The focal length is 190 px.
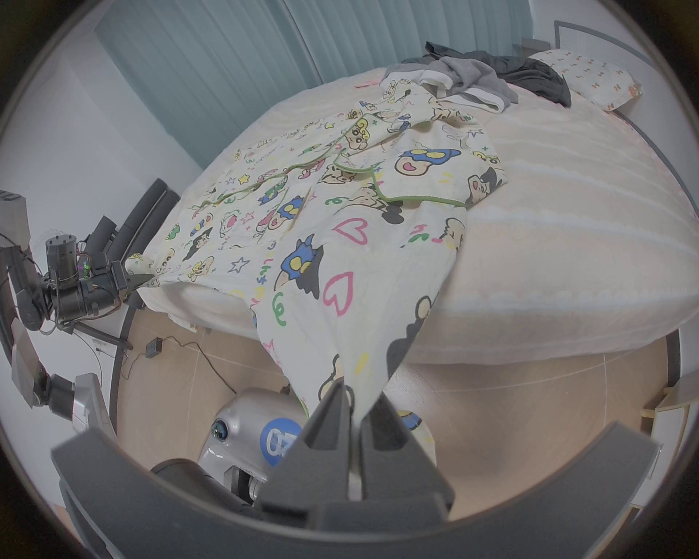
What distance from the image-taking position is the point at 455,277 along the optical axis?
12.8 cm

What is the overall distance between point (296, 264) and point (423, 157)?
13.6cm

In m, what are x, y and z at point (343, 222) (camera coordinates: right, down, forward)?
(-0.004, -0.037, 0.120)

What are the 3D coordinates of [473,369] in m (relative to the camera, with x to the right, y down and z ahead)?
(0.340, 0.245, 0.429)

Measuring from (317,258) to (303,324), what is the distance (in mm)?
41

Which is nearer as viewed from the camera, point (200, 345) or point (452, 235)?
point (452, 235)

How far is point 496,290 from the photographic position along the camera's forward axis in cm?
11.9

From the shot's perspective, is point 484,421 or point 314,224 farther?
point 484,421

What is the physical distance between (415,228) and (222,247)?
0.221 metres

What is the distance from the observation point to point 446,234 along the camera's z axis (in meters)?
0.106

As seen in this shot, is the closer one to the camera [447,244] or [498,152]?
[447,244]

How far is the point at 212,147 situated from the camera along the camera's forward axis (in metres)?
1.517

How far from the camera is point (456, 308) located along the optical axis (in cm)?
12.9

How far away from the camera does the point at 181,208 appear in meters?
0.465

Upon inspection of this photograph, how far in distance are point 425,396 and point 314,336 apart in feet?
1.614

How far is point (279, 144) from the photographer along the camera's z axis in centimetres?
36.7

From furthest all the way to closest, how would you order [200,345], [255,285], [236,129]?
1. [236,129]
2. [200,345]
3. [255,285]

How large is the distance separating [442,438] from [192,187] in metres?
1.174

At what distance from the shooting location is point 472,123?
0.190m

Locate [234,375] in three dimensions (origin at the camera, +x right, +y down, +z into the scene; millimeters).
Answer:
(-454, 380, 627)

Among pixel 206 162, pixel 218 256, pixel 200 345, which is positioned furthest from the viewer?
pixel 206 162

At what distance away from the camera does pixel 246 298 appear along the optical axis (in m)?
0.142

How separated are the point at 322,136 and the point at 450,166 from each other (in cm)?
29.0
